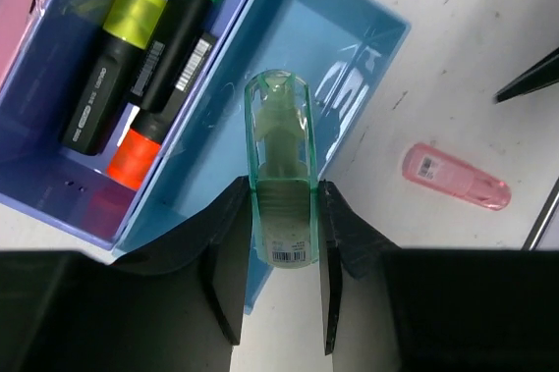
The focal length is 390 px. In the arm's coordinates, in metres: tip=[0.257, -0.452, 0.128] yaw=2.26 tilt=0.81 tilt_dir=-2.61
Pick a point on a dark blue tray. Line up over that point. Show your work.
Dark blue tray: pixel (42, 101)
Spot straight below the gripper: (286, 187)
Offset right in the image: about -0.120 m
Offset up in the image: about 0.034 m
Image right, in the arm's axes = (cos(yaw), sin(yaw)) = (cos(2.26), sin(2.26)) = (-0.636, 0.772)
Image up, in the arm's axes = (-sin(yaw), cos(yaw)) = (-0.772, -0.636)
Move = offset right * image right + offset up * image up = -0.120 * (-0.636, 0.772) + 0.034 * (-0.772, -0.636) = (0.050, -0.114) m
Goal = tip + move = (0.257, -0.452) + (0.050, -0.114) = (0.307, -0.566) m
Distance to move = sqrt(0.050^2 + (-0.114)^2) = 0.124 m
Lined up before moving (within 0.02 m)? 0.124 >= 0.02, so no
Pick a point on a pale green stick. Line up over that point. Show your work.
Pale green stick: pixel (279, 160)
Spot straight below the gripper: (286, 187)
Offset right in the image: about -0.005 m
Offset up in the image: about 0.013 m
Image right, in the arm's axes = (cos(yaw), sin(yaw)) = (cos(2.26), sin(2.26)) = (-0.636, 0.772)
Image up, in the arm's axes = (-sin(yaw), cos(yaw)) = (-0.772, -0.636)
Move = offset right * image right + offset up * image up = -0.005 * (-0.636, 0.772) + 0.013 * (-0.772, -0.636) = (-0.007, -0.012) m
Goal = tip + move = (0.257, -0.452) + (-0.007, -0.012) = (0.250, -0.464) m
Distance to move = sqrt((-0.007)^2 + (-0.012)^2) = 0.014 m
Lined up before moving (within 0.02 m)? 0.014 < 0.02, so yes
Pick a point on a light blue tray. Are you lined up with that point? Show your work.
Light blue tray: pixel (371, 26)
Spot straight below the gripper: (286, 187)
Offset right in the image: about 0.057 m
Offset up in the image: about 0.076 m
Image right, in the arm's axes = (cos(yaw), sin(yaw)) = (cos(2.26), sin(2.26)) = (-0.636, 0.772)
Image up, in the arm's axes = (-sin(yaw), cos(yaw)) = (-0.772, -0.636)
Move = offset right * image right + offset up * image up = 0.057 * (-0.636, 0.772) + 0.076 * (-0.772, -0.636) = (-0.095, -0.004) m
Goal = tip + move = (0.257, -0.452) + (-0.095, -0.004) = (0.162, -0.456) m
Distance to move = sqrt((-0.095)^2 + (-0.004)^2) = 0.095 m
Lined up (within 0.02 m)? 0.095 >= 0.02, so no
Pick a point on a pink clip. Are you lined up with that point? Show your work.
Pink clip: pixel (455, 177)
Spot straight below the gripper: (286, 187)
Offset right in the image: about 0.129 m
Offset up in the image: about -0.016 m (as if seen from straight overhead; perspective puts the point's pixel above the landing spot)
Image right, in the arm's axes = (cos(yaw), sin(yaw)) = (cos(2.26), sin(2.26)) = (-0.636, 0.772)
Image up, in the arm's axes = (-sin(yaw), cos(yaw)) = (-0.772, -0.636)
Move = offset right * image right + offset up * image up = 0.129 * (-0.636, 0.772) + (-0.016) * (-0.772, -0.636) = (-0.070, 0.110) m
Goal = tip + move = (0.257, -0.452) + (-0.070, 0.110) = (0.187, -0.342) m
Distance to move = sqrt((-0.070)^2 + 0.110^2) = 0.130 m
Lined up (within 0.02 m)? 0.130 >= 0.02, so no
